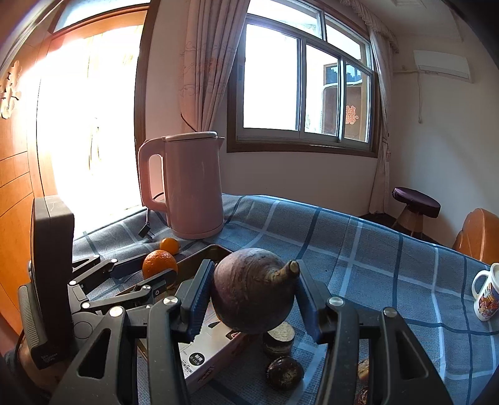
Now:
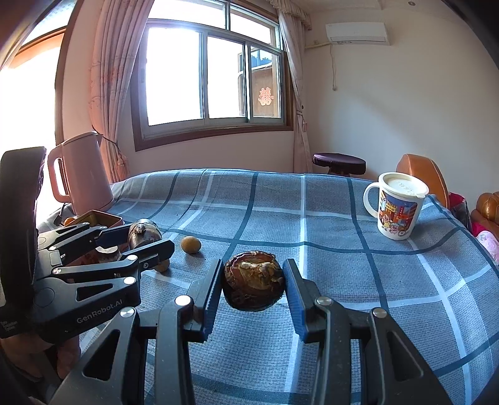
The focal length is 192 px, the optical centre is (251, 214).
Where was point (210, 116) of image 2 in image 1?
[305, 130]
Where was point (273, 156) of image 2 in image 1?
[355, 182]
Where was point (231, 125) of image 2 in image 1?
[324, 143]
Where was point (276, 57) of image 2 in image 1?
[367, 77]
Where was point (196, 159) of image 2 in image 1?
[287, 172]
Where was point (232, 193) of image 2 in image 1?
[380, 255]
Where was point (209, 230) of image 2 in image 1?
[368, 300]
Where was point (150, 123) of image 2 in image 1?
[245, 125]
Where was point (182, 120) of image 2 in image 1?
[278, 129]
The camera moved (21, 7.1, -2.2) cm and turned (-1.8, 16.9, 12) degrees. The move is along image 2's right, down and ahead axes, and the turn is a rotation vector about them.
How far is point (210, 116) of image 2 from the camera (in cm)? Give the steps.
Match in image 1: (305, 130)
Lens distortion: too large to triangulate
Estimated depth: about 147.8 cm
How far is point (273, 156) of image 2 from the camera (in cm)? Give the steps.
Match in image 1: (355, 182)
Lens distortion: too large to triangulate
Estimated depth: about 207.5 cm
